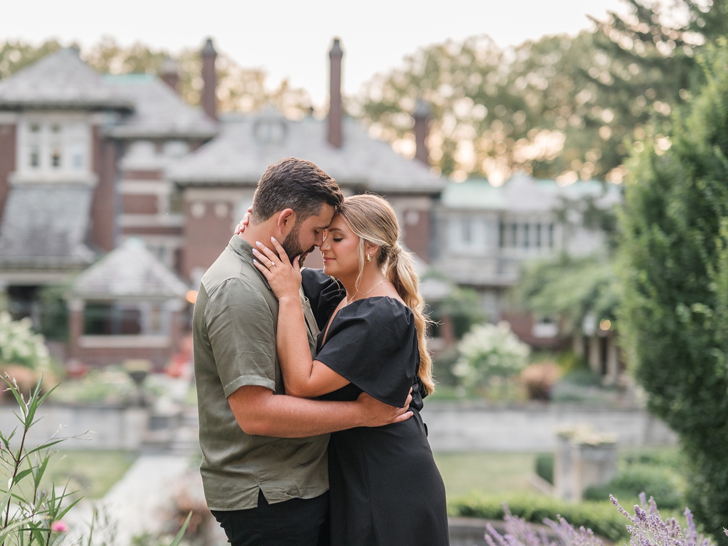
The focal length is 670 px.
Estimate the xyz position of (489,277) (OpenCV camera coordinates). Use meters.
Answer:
(5.45, 0.20, 29.42)

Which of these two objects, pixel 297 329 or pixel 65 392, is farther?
pixel 65 392

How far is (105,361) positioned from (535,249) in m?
18.8

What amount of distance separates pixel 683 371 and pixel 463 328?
1987 centimetres

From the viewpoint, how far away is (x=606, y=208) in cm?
1832

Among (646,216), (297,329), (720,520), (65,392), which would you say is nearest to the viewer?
(297,329)

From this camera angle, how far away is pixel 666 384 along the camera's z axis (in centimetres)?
615

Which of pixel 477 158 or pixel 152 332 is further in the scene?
pixel 477 158

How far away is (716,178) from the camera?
18.4ft

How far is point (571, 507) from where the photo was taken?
781 cm

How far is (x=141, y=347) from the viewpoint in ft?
76.6

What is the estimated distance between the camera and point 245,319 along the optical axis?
2.64 meters

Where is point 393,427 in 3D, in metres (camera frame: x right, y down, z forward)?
(0.13, 0.68, 2.96)

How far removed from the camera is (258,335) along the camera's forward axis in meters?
2.64

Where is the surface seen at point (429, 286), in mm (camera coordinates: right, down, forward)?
(2419, 489, 24959)

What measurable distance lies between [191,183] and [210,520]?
19452 mm

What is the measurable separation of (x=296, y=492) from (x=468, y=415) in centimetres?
1352

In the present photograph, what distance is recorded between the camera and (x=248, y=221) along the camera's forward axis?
3.05m

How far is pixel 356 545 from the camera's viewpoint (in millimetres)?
2835

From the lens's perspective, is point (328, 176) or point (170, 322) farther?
point (170, 322)

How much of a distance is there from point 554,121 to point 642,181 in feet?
106

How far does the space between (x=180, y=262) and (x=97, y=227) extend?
3.57m

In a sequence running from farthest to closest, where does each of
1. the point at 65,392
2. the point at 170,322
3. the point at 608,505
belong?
the point at 170,322
the point at 65,392
the point at 608,505
